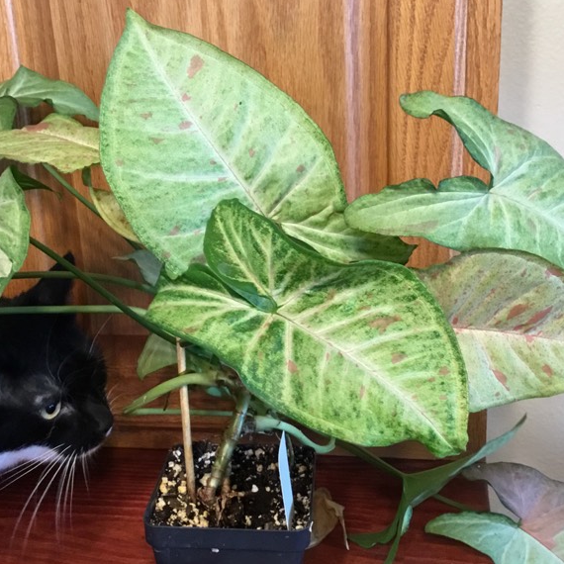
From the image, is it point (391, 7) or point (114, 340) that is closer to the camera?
point (391, 7)

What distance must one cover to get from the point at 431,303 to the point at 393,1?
42cm

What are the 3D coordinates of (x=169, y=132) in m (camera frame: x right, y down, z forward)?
(-0.07, -0.09, 0.46)

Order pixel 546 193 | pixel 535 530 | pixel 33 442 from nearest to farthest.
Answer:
pixel 546 193 → pixel 535 530 → pixel 33 442

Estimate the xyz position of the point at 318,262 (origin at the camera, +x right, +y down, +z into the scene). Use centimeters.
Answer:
(2, -1, 43)

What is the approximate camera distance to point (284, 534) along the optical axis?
562 mm

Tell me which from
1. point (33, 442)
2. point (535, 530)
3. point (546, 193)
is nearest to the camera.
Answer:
point (546, 193)

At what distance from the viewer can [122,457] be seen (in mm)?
931

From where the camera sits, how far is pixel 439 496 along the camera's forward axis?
779 millimetres

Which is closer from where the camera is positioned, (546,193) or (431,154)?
(546,193)

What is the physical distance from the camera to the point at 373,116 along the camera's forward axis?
2.55ft

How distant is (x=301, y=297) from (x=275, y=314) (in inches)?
0.8

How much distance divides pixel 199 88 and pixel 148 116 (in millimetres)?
37

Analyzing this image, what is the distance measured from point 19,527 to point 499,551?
52 cm

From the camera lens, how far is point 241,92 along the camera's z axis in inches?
18.4

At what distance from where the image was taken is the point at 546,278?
1.59ft

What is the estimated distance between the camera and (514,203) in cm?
52

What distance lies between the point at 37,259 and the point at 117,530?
0.34 meters

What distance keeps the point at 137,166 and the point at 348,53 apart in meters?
0.38

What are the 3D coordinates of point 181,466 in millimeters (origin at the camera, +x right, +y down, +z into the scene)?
(-92, 169, 660)

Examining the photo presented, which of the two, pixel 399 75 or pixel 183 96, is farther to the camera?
pixel 399 75

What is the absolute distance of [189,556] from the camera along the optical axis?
58 cm

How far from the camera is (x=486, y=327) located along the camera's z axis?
0.53m
